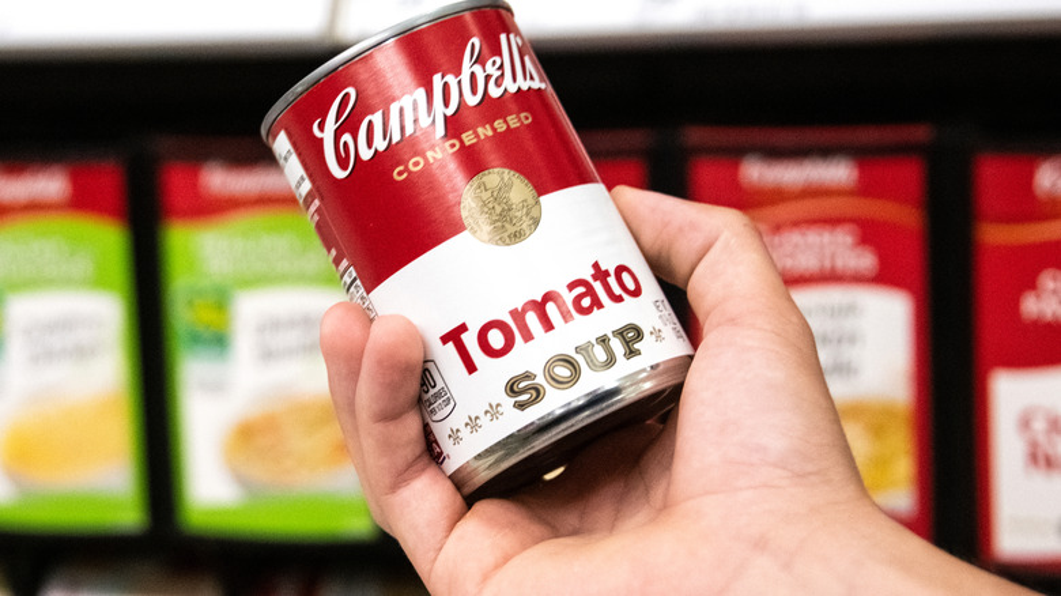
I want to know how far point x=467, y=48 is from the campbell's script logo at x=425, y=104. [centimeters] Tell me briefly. Around 1.9 centimetres.
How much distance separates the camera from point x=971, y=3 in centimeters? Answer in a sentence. The depth is 38.5 centimetres.
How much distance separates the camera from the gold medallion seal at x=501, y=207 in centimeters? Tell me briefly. Roughly 30.0 centimetres.
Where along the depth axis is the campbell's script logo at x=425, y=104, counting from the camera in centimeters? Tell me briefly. 30.3 centimetres.
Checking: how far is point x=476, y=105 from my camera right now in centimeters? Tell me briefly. Maybe 30.5 centimetres.
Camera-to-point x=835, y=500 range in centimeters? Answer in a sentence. Point x=835, y=500 sits about 30.6 centimetres away.
